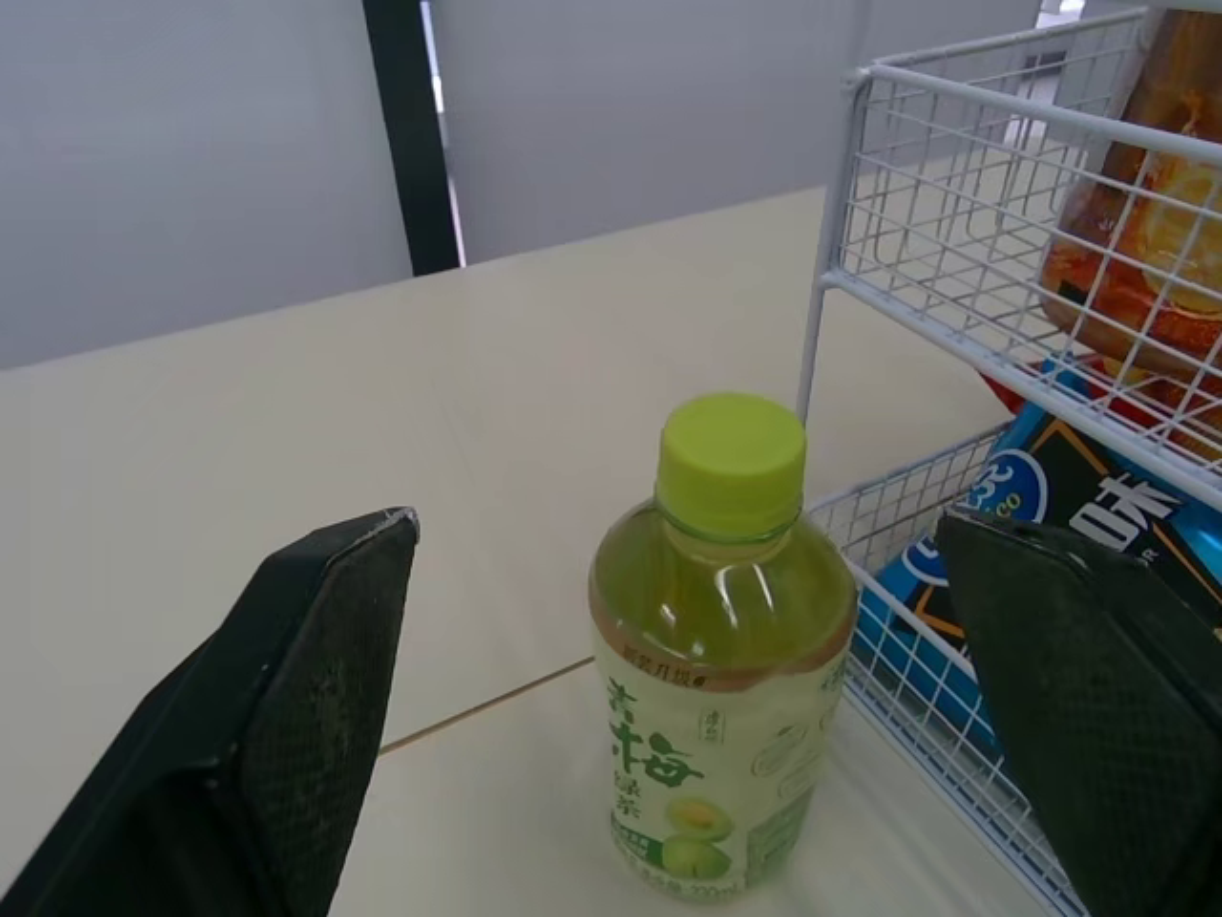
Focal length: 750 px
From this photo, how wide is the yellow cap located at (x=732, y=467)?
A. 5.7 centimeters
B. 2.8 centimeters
B
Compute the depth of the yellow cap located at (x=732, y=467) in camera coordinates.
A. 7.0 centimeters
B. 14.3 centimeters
B
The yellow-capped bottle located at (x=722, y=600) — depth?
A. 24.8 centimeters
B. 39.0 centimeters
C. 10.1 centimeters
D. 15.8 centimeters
D
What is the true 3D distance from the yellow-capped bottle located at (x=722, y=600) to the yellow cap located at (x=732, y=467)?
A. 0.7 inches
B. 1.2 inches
B
